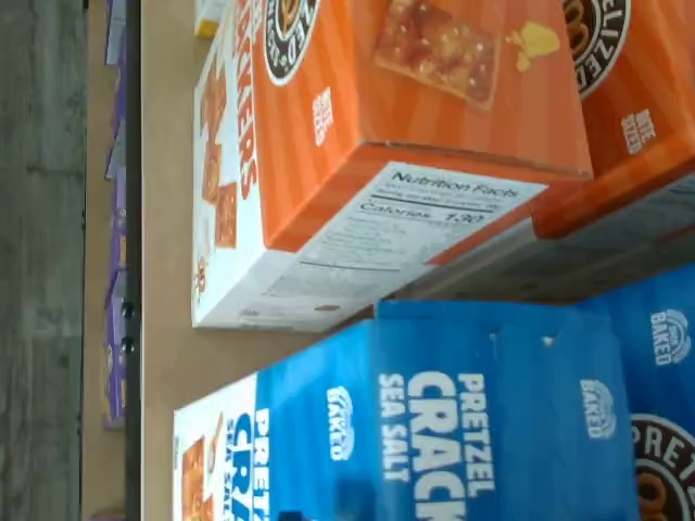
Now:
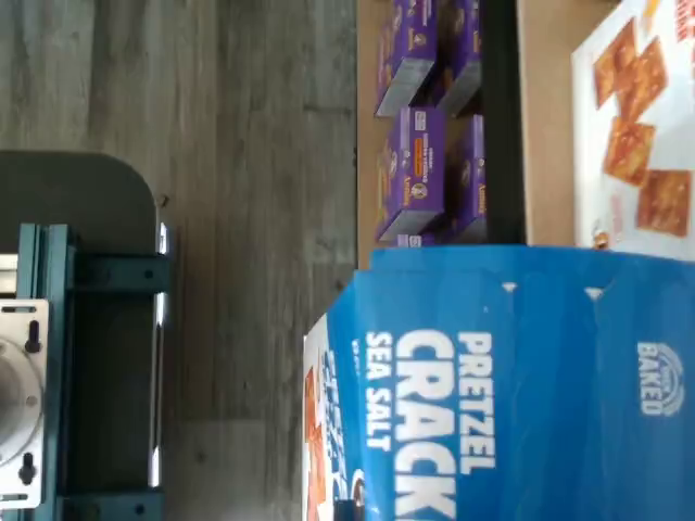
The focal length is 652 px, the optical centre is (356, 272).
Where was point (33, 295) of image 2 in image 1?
out of view
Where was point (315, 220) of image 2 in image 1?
[37, 290]
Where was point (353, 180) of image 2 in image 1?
[84, 246]
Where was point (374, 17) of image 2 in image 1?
[105, 82]
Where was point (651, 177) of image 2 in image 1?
[219, 194]
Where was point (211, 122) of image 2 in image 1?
out of view
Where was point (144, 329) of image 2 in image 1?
out of view
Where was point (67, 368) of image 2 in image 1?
out of view
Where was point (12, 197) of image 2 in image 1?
out of view
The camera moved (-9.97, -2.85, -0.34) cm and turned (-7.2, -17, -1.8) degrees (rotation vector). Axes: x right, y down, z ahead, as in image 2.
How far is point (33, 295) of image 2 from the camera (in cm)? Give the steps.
In image 1: out of view, so can't triangulate
Estimated depth ≈ 61.9 cm
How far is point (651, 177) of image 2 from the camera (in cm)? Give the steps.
In image 1: (219, 194)
Lens distortion: small
Without the rotation = (219, 194) rotated by (7.2, 17, 1.8) degrees = (418, 109)
Disparity in x = 418 − 651 = -233 px
Pixels from centre = 418 − 356 = 62 px
Depth = (focal length × move right − pixels from centre × move ahead) ÷ disparity = (652 × (-9.97) − 62 × (-0.34)) ÷ (-233) = (-6500.44 − (-21.08)) ÷ (-233) = -6479.36 ÷ (-233) = 27.8 cm
